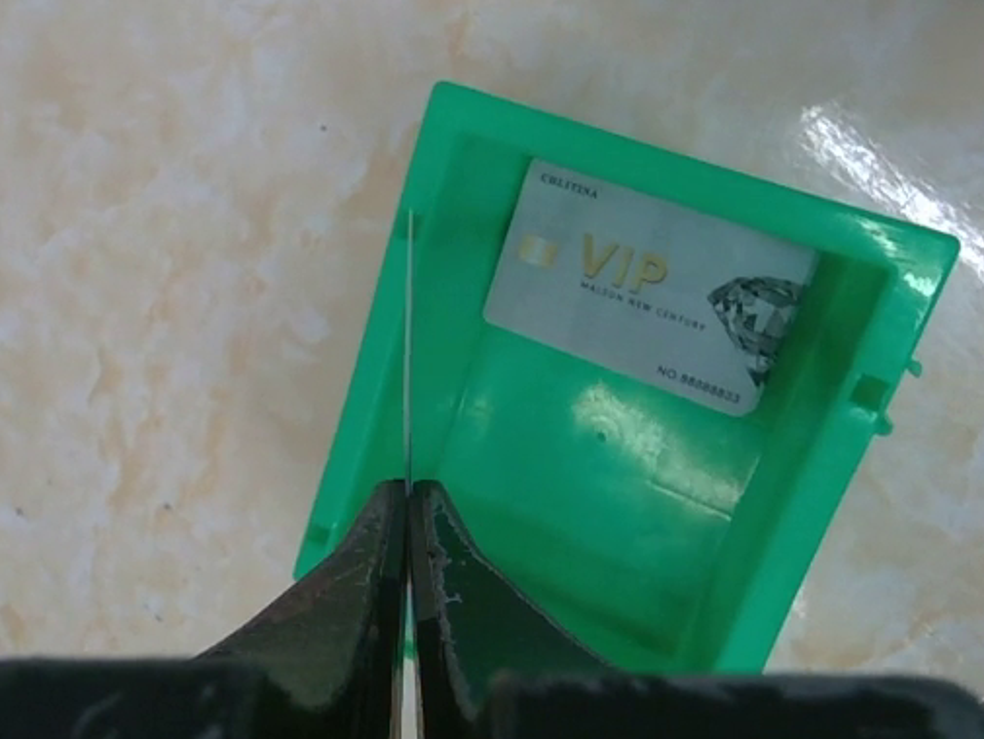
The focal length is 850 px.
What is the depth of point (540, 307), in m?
0.262
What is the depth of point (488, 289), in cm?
26.6
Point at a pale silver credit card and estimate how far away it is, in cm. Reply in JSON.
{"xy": [642, 283], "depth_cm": 25.0}
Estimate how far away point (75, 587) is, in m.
0.377
